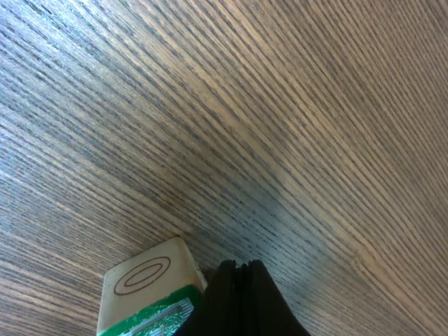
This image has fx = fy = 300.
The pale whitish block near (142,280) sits 3.2 cm from the gripper's fingertips.
